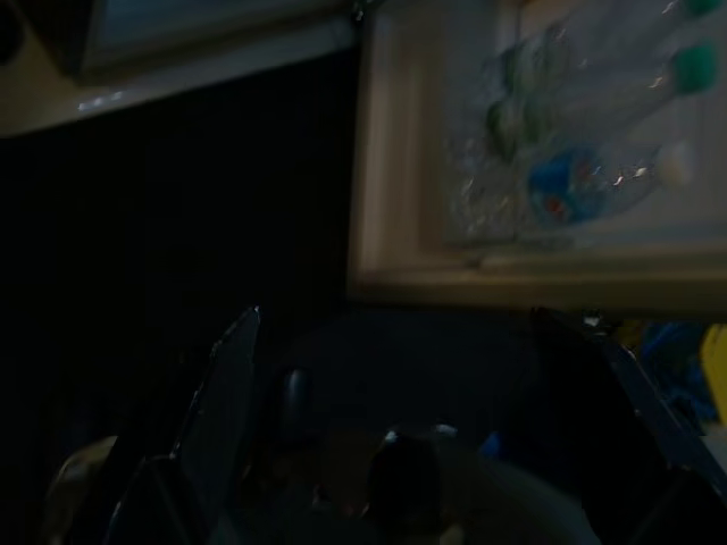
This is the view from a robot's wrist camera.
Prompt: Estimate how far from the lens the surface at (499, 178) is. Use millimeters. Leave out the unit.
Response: 409

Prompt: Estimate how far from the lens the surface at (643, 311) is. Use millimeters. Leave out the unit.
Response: 385

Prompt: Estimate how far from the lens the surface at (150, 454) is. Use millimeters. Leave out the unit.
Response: 68

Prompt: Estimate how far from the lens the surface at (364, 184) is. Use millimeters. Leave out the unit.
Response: 719

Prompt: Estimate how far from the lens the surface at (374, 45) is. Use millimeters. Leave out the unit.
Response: 774

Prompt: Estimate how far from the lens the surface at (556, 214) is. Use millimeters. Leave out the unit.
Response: 370

